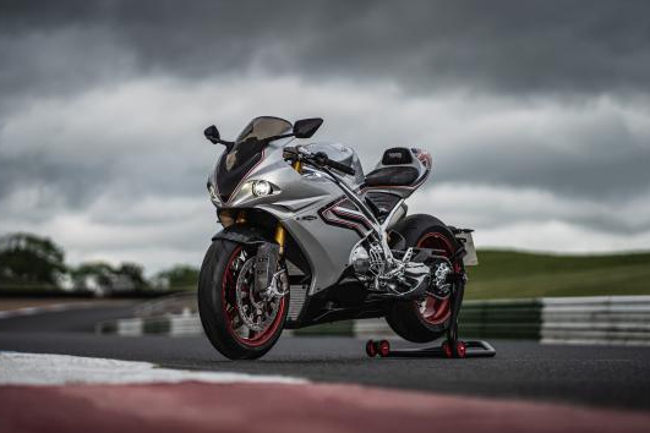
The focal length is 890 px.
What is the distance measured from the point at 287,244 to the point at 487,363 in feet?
5.05

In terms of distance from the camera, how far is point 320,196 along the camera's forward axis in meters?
6.06

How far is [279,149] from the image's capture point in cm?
591

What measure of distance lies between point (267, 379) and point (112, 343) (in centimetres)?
909

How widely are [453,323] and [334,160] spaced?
1623 mm

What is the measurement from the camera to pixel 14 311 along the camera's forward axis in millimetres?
47012

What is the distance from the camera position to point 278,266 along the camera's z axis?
584 cm

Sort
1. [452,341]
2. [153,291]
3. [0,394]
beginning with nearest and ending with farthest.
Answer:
1. [0,394]
2. [452,341]
3. [153,291]

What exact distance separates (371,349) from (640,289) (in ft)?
52.1

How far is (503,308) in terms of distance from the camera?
14625 mm

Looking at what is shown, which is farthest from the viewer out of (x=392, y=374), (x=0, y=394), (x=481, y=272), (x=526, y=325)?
(x=481, y=272)

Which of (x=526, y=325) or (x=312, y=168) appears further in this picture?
(x=526, y=325)

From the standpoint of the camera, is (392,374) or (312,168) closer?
(392,374)

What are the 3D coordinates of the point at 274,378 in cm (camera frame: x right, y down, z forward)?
(-19, 61, 338)

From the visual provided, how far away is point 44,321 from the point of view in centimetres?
4066

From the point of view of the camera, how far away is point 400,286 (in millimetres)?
6659

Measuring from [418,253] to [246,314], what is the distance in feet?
5.85

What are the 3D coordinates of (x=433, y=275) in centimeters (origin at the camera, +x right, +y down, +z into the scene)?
(86, 47, 705)

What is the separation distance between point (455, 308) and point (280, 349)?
3239 millimetres

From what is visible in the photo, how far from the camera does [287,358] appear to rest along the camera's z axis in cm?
652

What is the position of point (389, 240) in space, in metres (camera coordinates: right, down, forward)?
(0.51, 0.19, 7.07)

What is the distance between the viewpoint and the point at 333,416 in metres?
2.56
